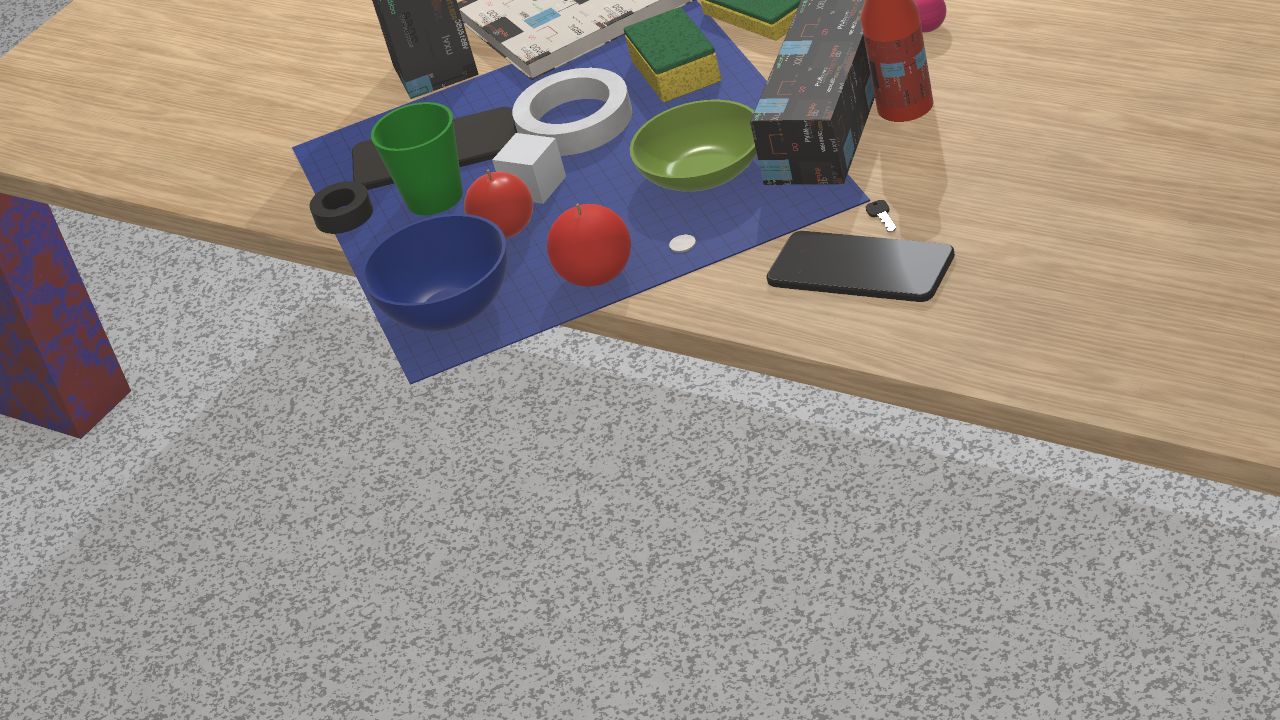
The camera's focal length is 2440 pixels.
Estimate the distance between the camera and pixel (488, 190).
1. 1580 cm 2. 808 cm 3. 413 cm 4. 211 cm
4
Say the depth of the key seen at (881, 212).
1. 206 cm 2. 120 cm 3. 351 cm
1
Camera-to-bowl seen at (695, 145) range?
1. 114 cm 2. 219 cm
2
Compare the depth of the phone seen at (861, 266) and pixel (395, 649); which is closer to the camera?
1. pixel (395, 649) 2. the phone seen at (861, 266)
2
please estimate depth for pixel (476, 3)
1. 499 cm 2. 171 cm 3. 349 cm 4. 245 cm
4
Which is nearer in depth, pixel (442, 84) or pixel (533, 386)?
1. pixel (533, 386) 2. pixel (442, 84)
2
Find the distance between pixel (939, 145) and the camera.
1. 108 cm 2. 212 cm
2
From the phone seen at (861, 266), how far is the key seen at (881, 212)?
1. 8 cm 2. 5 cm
1
